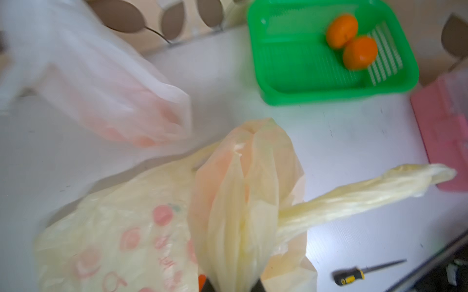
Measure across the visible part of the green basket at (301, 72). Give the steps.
Physical span ~ 36.3 cm
Edges: (252, 53), (407, 42)
Apparent span = sqrt((407 - 252)**2 + (53 - 42)**2) = 155 px
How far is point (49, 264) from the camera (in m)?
0.305
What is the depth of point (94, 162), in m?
0.359
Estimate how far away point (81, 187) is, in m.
0.344
